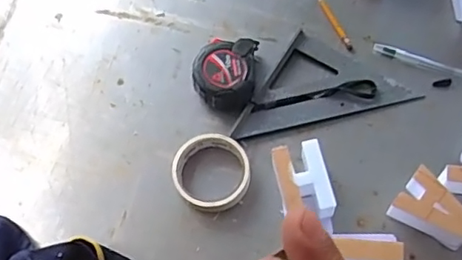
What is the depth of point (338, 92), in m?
0.701
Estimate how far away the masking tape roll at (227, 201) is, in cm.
65.6
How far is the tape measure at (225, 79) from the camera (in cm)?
70.0
